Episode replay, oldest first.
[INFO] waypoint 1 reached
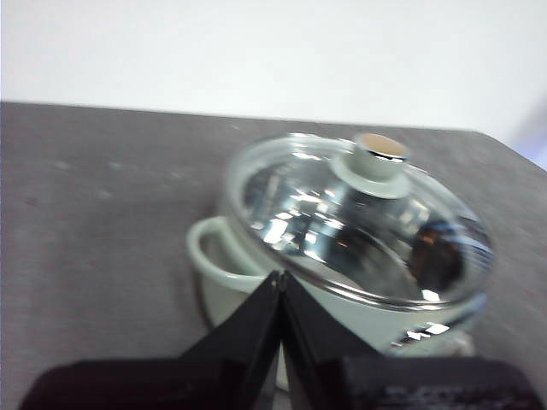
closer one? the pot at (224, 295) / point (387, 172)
The pot at (224, 295)
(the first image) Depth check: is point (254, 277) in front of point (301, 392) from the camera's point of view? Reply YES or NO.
NO
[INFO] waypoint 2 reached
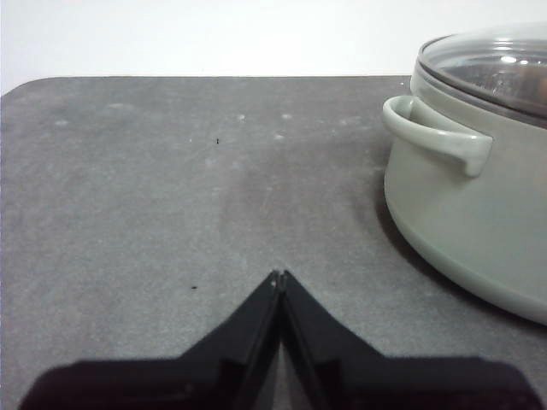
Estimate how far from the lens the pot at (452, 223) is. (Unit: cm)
Roughly 24.5 cm
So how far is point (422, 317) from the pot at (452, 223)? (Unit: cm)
Roughly 6.6 cm
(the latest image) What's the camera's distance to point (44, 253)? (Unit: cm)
Roughly 30.4 cm
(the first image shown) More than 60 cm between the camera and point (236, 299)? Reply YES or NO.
NO
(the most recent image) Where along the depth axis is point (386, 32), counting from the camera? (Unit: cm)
Roughly 68.4 cm
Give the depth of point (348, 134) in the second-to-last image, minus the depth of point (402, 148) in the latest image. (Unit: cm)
56.3 cm
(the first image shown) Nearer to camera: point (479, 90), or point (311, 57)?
Point (311, 57)
